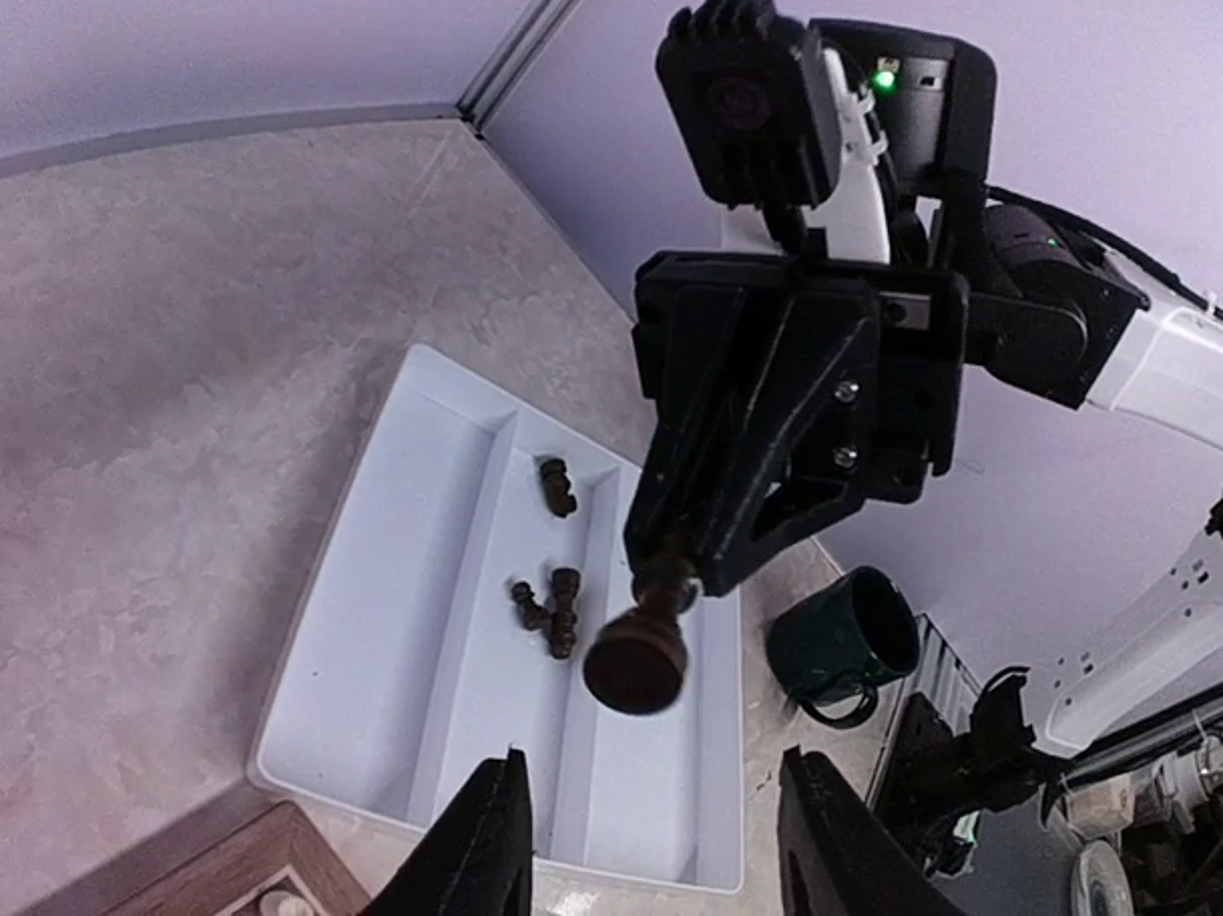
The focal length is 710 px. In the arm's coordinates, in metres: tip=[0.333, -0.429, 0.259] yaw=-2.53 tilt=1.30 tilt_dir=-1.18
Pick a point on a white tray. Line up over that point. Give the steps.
White tray: at (412, 675)
Where the gripper would land: (302, 876)
Error right in the image ≈ 0.042 m
Error up in the image ≈ 0.115 m
Image right, in the arm's axes = (cos(yaw), sin(yaw)) = (cos(-2.53), sin(-2.53)) = (-0.819, -0.574)
Image up, in the arm's axes = (-sin(yaw), cos(yaw)) = (0.574, -0.819)
Move = error right * image right + error up * image up = 0.042 * (-0.819, -0.574) + 0.115 * (0.574, -0.819) = (0.032, -0.118) m
New position = tip + move = (0.333, -0.429) + (0.032, -0.118) = (0.365, -0.547) m
Distance to move = sqrt(0.032^2 + (-0.118)^2) = 0.122 m
Lined up already (within 0.02 m)? 0.122 >= 0.02, so no
